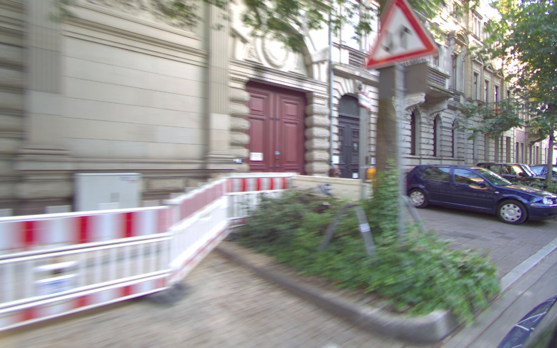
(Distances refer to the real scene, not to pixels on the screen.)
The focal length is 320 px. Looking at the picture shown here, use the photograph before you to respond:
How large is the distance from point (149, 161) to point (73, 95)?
1970mm

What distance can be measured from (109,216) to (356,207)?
4.89 meters

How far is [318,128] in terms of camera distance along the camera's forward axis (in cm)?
1112

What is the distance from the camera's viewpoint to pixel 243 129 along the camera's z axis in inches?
360

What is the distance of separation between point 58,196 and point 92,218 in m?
0.77

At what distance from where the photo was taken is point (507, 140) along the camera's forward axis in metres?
25.3

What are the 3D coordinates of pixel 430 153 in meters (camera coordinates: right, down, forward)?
(8.11, -1.06, 17.12)

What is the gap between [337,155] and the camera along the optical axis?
11927mm

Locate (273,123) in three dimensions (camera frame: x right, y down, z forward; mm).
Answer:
(-167, -1606, 10382)

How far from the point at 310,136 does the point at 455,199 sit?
4.88 metres

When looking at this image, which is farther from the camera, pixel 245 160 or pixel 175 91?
pixel 245 160

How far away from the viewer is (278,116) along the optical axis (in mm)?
10463

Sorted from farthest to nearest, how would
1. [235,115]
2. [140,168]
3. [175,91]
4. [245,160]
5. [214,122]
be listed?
[245,160]
[235,115]
[214,122]
[175,91]
[140,168]

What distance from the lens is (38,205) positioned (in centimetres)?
586

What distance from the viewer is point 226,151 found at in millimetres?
8578

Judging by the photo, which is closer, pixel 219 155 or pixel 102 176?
pixel 102 176

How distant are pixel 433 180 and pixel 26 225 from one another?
10.4 m

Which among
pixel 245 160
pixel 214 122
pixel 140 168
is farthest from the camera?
pixel 245 160

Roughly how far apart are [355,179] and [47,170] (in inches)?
227

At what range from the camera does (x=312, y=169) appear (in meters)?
11.1

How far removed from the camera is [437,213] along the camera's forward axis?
9.45 metres

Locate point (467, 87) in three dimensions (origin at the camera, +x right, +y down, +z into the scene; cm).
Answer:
(1205, -529, 2038)

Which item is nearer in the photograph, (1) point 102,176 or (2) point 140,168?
(1) point 102,176
